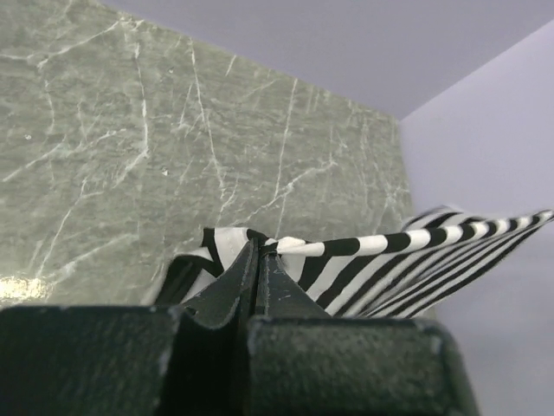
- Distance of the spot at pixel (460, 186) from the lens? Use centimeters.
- 76.4 cm
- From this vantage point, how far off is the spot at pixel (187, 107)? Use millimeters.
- 578 mm
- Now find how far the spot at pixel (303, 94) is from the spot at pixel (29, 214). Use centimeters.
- 56.2 cm
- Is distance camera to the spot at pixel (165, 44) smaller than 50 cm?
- No
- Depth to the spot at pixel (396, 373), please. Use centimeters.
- 3.0 cm
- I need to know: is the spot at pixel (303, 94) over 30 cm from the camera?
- Yes
